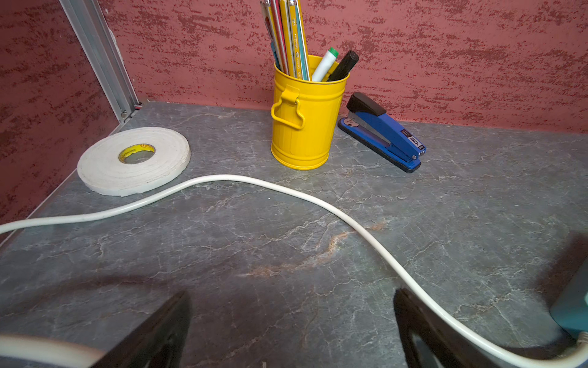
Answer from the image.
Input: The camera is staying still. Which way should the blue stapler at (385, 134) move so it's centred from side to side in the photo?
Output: Left.
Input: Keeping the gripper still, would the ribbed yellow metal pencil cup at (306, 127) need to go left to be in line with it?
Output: Yes.
